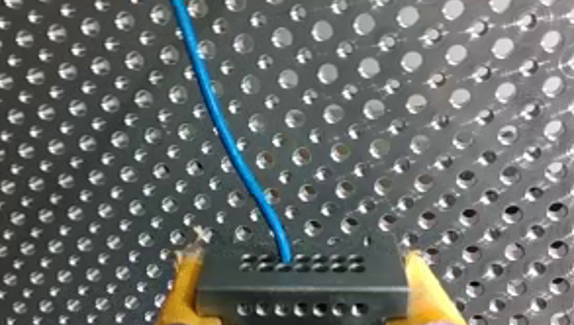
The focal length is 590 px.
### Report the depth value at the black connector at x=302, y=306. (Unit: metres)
I'd estimate 0.122 metres.

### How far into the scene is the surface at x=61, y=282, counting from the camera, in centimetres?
That's 36.4 centimetres.

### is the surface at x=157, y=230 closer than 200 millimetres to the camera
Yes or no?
No

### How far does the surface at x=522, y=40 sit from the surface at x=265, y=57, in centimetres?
Straight line: 11.9 centimetres.

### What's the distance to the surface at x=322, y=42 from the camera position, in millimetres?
285 millimetres, roughly.

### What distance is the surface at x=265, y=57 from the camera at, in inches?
It's about 11.7 inches away.

